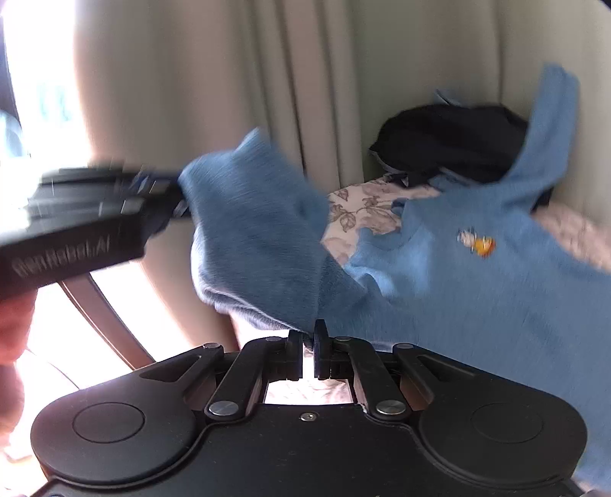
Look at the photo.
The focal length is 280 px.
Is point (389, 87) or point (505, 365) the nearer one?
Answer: point (505, 365)
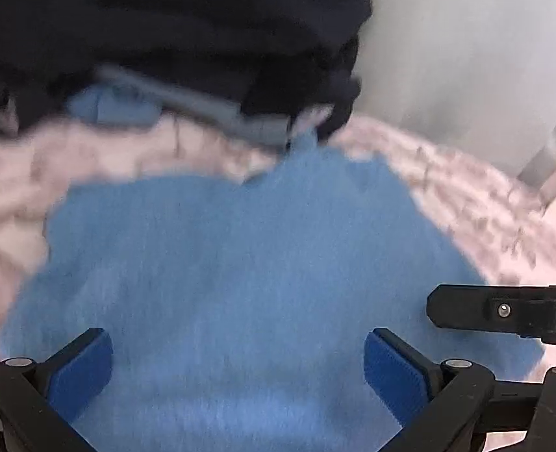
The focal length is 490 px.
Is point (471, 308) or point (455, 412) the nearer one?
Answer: point (455, 412)
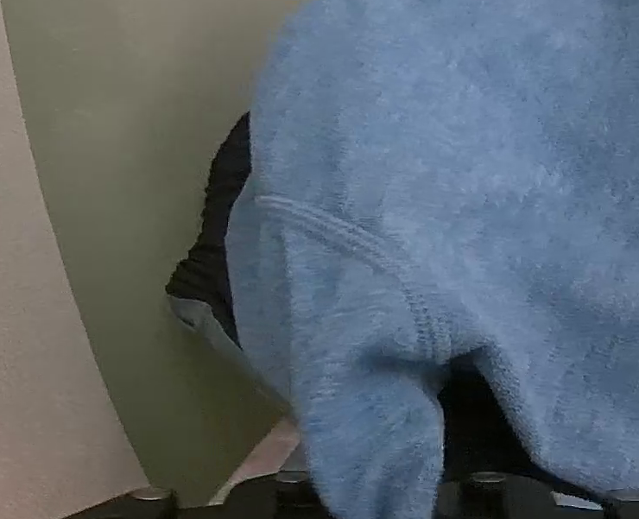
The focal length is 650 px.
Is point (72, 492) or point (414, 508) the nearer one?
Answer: point (414, 508)
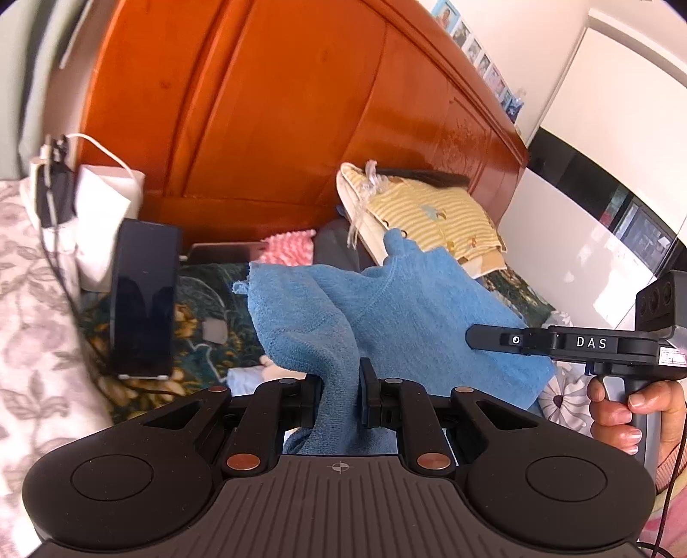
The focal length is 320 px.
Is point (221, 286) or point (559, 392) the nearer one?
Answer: point (221, 286)
